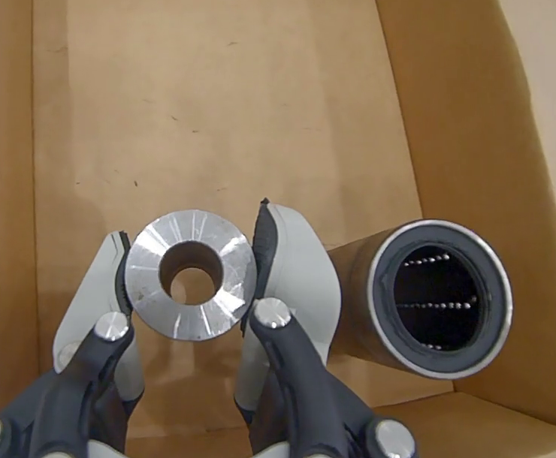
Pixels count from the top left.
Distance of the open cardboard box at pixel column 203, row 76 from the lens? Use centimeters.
around 19.2 centimeters

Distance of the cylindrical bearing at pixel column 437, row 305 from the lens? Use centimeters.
around 14.8 centimeters

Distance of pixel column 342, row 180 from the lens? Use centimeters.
around 20.2 centimeters

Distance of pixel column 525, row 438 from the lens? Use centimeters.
around 14.3 centimeters

